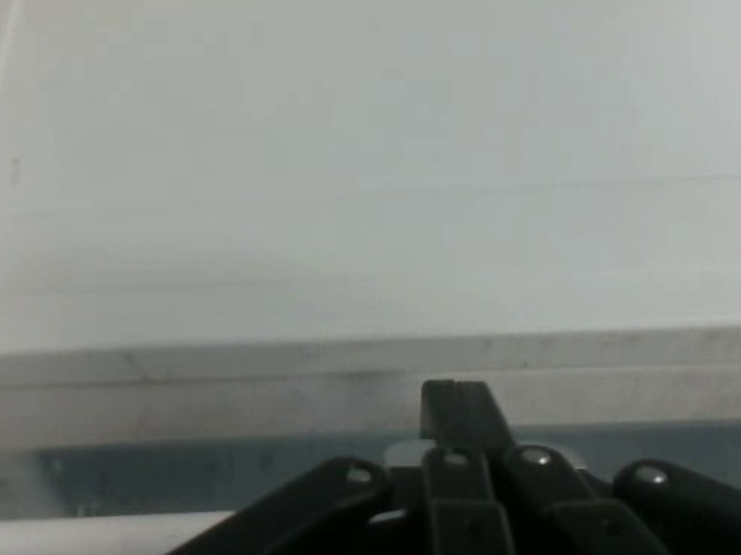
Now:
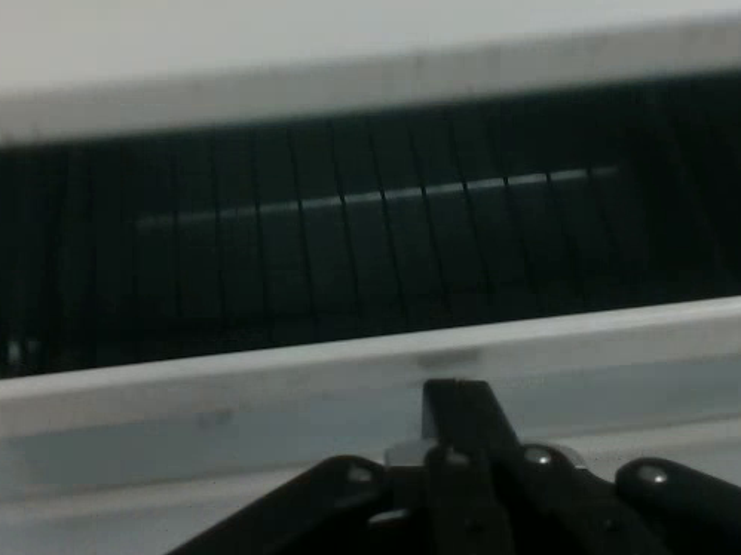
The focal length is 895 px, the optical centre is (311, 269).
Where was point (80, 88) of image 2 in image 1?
[211, 346]
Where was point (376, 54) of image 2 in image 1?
[451, 335]
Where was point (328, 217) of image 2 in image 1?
hidden
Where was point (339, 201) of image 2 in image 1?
hidden
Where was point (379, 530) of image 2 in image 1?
moved
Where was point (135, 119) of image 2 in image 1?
[251, 371]
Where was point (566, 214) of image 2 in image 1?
hidden
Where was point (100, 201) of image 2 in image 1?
hidden
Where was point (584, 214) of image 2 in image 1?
hidden
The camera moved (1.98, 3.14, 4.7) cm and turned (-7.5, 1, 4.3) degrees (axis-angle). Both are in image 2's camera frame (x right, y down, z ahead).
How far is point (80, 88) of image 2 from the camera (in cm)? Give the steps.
Match in image 1: (211, 346)
Lens distortion: small
Corrected for the turn = (211, 346) rotated by (7.5, -1, -4.3) degrees = (197, 237)
Disparity in y = 237 − 88 = 149 px
Pixels from centre = 237 − 269 = -32 px
Depth = (focal length × move down − pixels from centre × move ahead) / disparity = (895 × 3.14 − (-32) × 4.7) / 149 = (2810.3 − (-150.4)) / 149 = 2960.7 / 149 = 19.9 cm
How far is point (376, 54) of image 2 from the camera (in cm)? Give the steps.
Match in image 1: (451, 335)
Lens distortion: small
Corrected for the turn = (451, 335) rotated by (7.5, -1, -4.3) degrees = (435, 208)
Disparity in y = 208 − 54 = 154 px
Pixels from centre = 208 − 269 = -61 px
Depth = (focal length × move down − pixels from centre × move ahead) / disparity = (895 × 3.14 − (-61) × 4.7) / 154 = (2810.3 − (-286.7)) / 154 = 3097 / 154 = 20.1 cm
